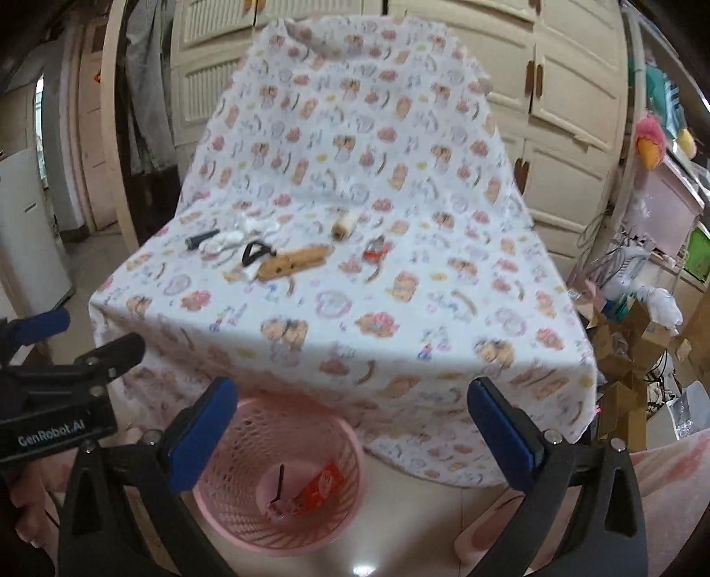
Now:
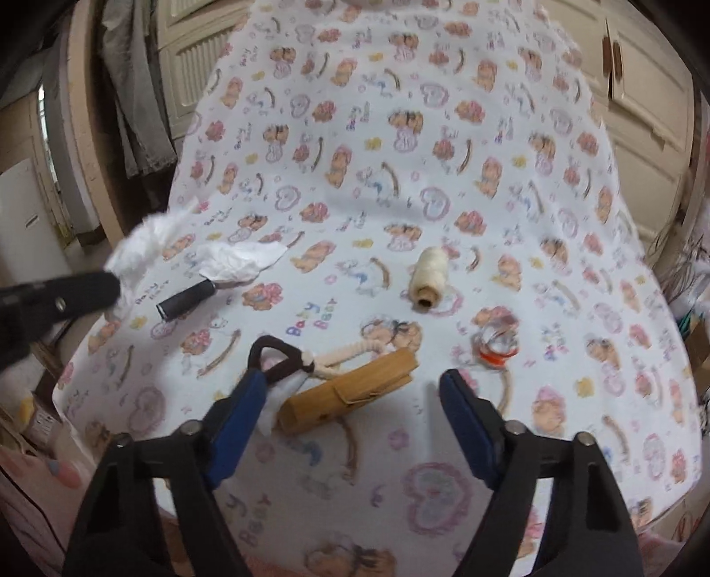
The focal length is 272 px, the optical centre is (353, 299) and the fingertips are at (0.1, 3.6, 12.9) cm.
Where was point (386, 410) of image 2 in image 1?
[310, 273]
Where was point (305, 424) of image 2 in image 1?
[269, 271]
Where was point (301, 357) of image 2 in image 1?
[271, 248]
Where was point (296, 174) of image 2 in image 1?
[272, 176]
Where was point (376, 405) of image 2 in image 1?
[306, 272]
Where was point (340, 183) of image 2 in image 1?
[300, 183]
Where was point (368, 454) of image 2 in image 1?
[299, 287]
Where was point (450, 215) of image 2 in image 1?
[369, 201]
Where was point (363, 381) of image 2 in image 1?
[299, 256]
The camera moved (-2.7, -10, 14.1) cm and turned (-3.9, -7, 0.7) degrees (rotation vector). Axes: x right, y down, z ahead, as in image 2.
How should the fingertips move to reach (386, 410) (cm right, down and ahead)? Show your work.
Match in image 1: (310, 273)
Lens distortion: small
Corrected for the turn = (310, 273) rotated by (3.9, 7, -0.7) degrees = (343, 255)
Disparity in y = 255 − 410 = -155 px
Pixels from centre = 255 − 299 = -44 px
Depth = (focal length × move down − pixels from centre × move ahead) / disparity = (272 × (-10) − (-44) × 14.1) / (-155) = (-2720 − (-620.4)) / (-155) = -2099.6 / (-155) = 13.5 cm
Right of the camera ≈ 1.7 cm
Down from the camera ≈ 5.8 cm
From the fingertips = (right, down, depth) − fingertips = (1.7, 5.8, 13.5) − (0.1, 3.6, 12.9) = (1.6, 2.2, 0.6) cm
Between the fingers? no
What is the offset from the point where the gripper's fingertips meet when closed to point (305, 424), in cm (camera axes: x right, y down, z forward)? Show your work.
Match in image 1: (269, 271)
Lens distortion: too large to triangulate
Depth by eye ≈ 11.5 cm
Right of the camera ≈ -2.2 cm
Down from the camera ≈ 5.8 cm
From the fingertips = (right, down, depth) − fingertips = (-2.2, 5.8, 11.5) − (0.1, 3.6, 12.9) = (-2.3, 2.2, -1.4) cm
Between the fingers? maybe
